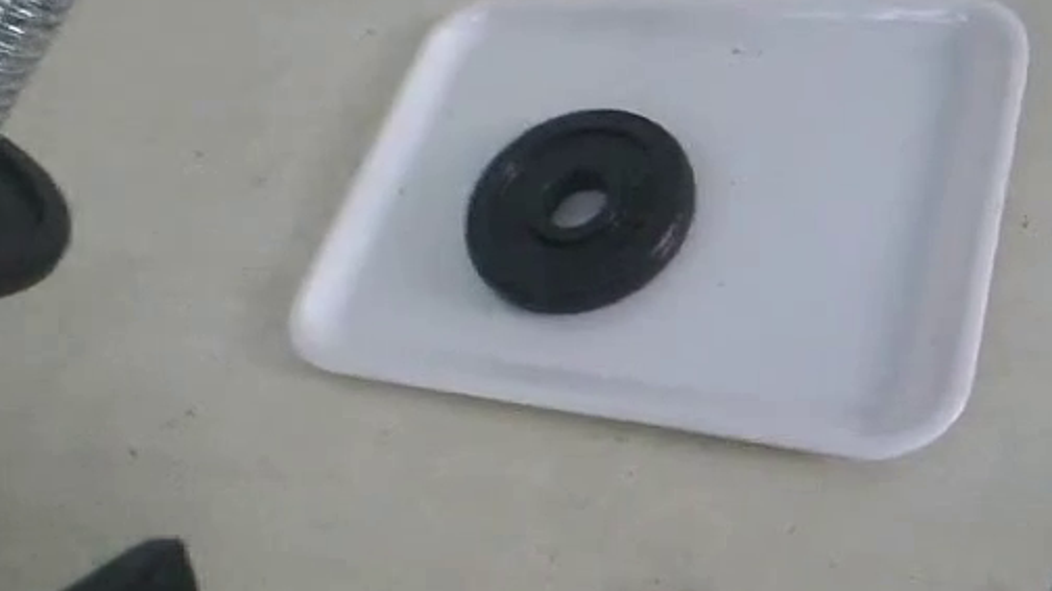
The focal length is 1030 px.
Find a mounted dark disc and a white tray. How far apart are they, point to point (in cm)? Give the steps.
Mounted dark disc: at (581, 209), depth: about 40.4 cm
White tray: at (842, 122), depth: about 39.2 cm
Gap across the image: about 10.5 cm
Depth gap = 40.4 - 39.2 = 1.2 cm
Total distance = sqrt(gap across the image^2 + depth gap^2) = sqrt(10.5^2 + 1.2^2) = 10.6 cm
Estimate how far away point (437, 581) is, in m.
0.346
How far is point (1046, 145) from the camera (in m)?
0.362
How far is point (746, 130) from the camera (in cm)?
40.4
